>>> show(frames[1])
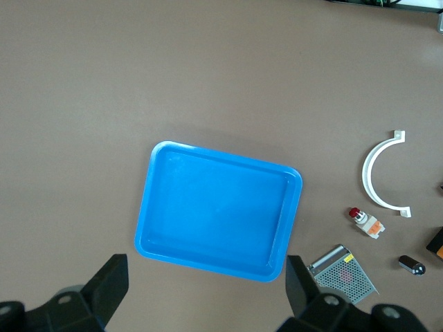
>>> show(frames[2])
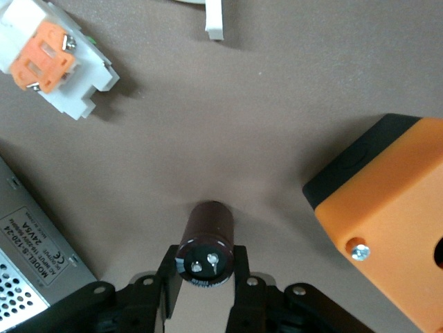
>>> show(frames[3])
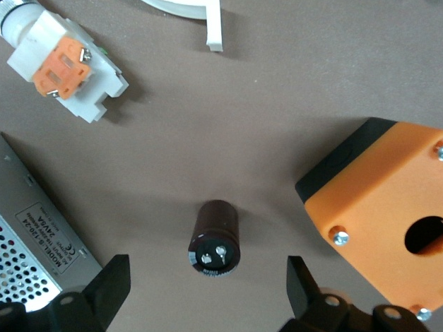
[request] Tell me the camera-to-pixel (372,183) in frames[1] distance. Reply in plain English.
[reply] Roughly 621 mm.
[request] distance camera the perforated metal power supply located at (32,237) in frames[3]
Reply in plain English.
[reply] It's 170 mm away.
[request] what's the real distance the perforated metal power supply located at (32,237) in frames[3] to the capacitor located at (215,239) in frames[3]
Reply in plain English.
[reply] They're about 117 mm apart.
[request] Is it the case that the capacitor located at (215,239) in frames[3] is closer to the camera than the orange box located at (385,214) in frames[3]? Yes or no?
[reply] No
